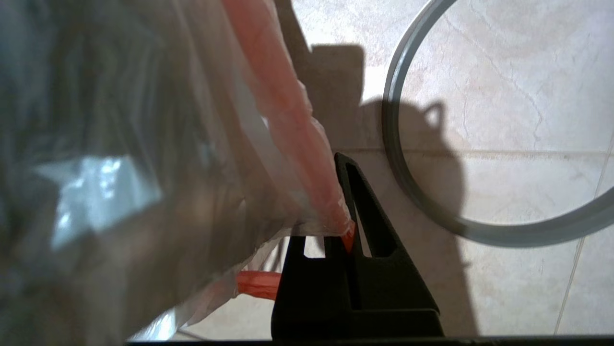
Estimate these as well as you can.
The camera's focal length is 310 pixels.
<question>Quick one: depth of point <504, 17>? Report lengths in metres. Format: JSON</question>
<answer>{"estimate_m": 0.248}</answer>
<question>Looking at this photo, what's the depth of point <530, 131>? Report lengths in metres. Format: JSON</question>
<answer>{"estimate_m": 0.276}</answer>
<question>What's the z-distance of point <453, 322> from the camera? Report lengths in metres. Format: JSON</question>
<answer>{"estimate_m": 0.348}</answer>
<question>What depth would a depth sensor at the camera report for point <418, 155>? Report lengths in metres. Format: JSON</question>
<answer>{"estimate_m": 0.293}</answer>
<question>From the camera, how far is point <409, 108>? Report lengths in metres. Format: JSON</question>
<answer>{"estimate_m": 0.278}</answer>
